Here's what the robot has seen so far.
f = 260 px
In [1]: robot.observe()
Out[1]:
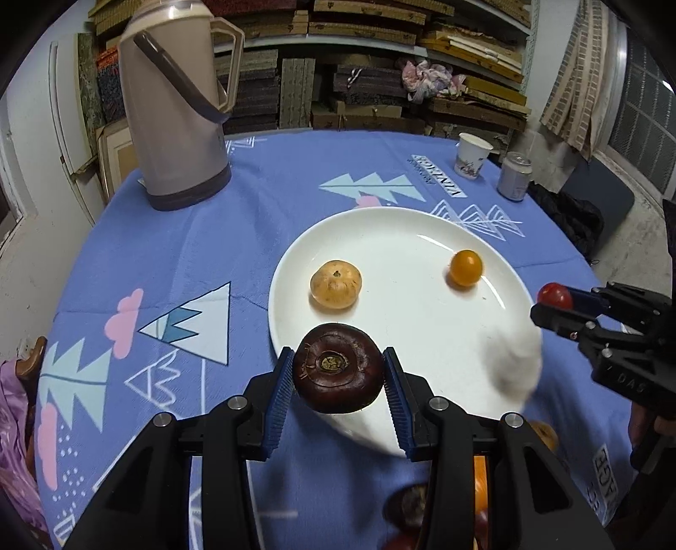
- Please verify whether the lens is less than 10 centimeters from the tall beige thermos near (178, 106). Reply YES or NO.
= NO
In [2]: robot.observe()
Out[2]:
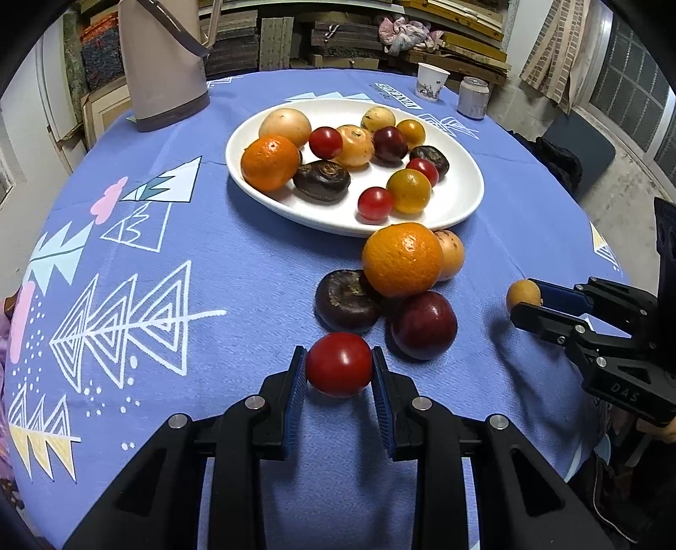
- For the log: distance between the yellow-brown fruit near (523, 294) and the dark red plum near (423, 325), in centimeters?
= 8
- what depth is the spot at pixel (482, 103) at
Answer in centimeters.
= 39
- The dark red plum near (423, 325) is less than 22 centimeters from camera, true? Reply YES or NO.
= YES
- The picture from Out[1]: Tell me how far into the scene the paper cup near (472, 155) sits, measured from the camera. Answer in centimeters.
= 42
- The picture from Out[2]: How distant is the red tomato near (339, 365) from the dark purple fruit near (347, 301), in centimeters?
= 5
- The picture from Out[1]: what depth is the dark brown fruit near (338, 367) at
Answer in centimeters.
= 11
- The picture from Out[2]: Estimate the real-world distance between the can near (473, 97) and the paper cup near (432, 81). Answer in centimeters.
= 10
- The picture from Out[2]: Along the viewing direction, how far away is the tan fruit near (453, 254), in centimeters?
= 16
